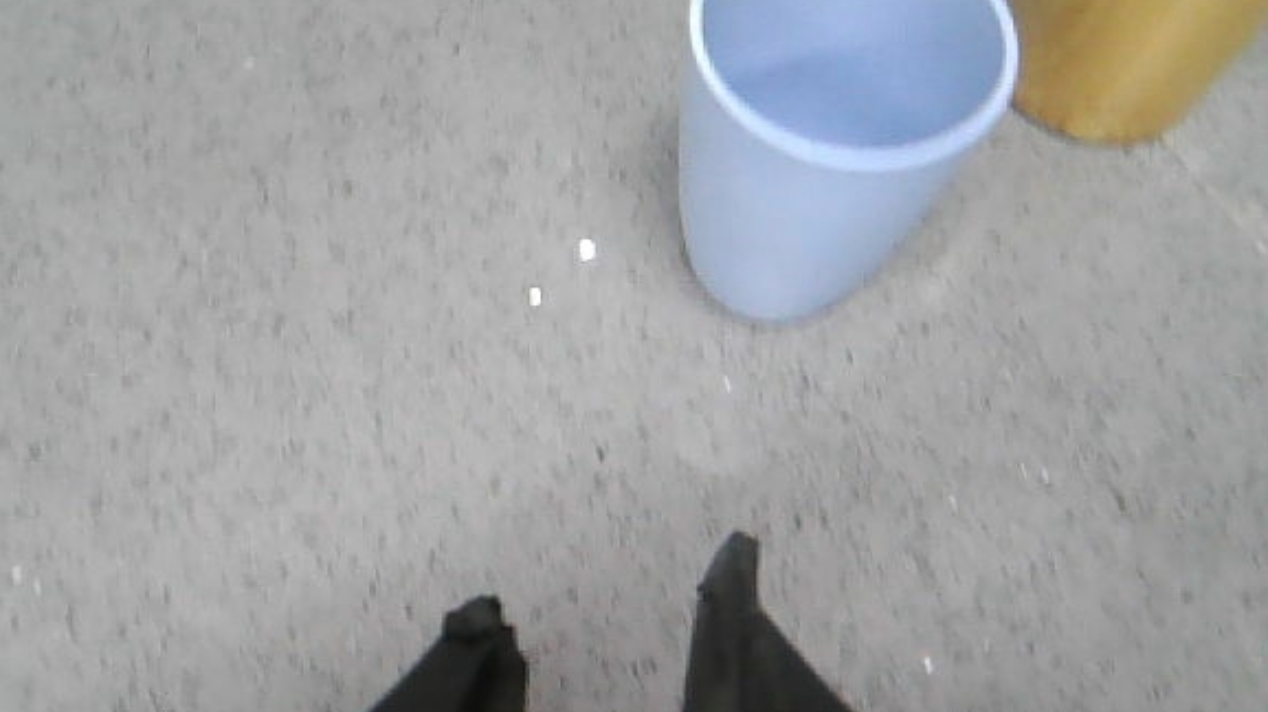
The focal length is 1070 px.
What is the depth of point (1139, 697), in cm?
30.5
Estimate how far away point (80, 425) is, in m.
0.318
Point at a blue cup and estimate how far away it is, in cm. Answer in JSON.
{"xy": [849, 73], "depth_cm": 30.9}
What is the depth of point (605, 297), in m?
0.346
